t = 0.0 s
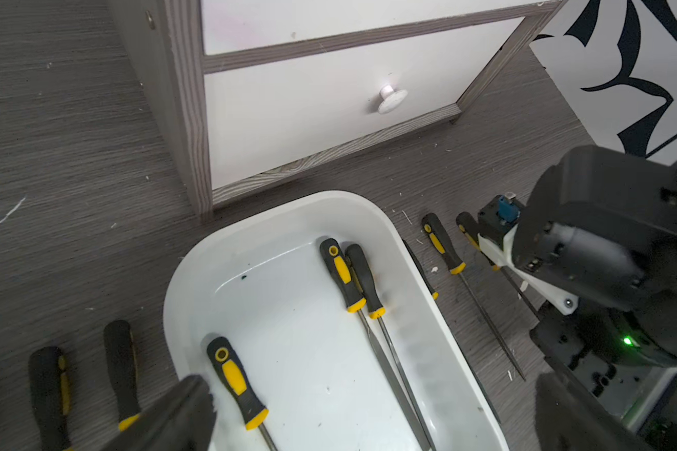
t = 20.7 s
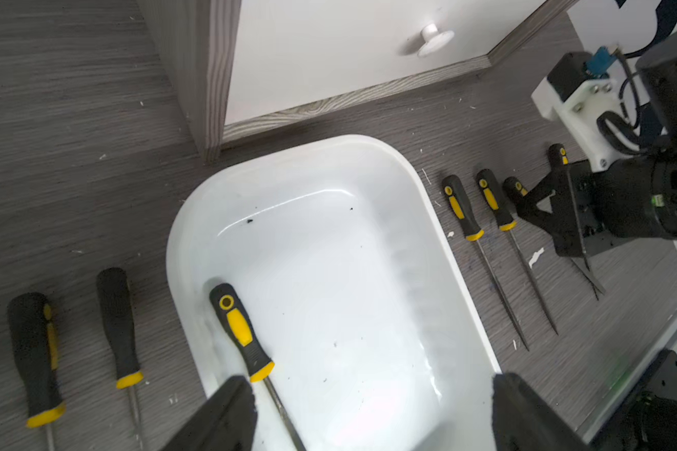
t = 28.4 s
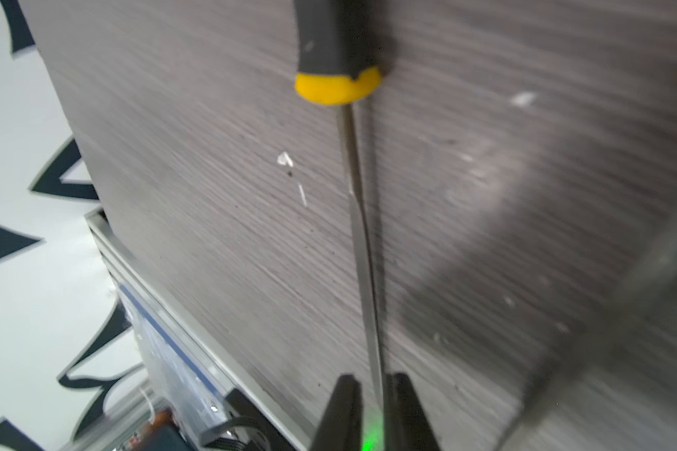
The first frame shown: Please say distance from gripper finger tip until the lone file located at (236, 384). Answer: 174 mm.
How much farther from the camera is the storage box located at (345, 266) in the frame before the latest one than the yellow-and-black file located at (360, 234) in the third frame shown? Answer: 176 mm.
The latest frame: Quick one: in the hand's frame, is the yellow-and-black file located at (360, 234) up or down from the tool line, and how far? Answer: Up: 41 mm.
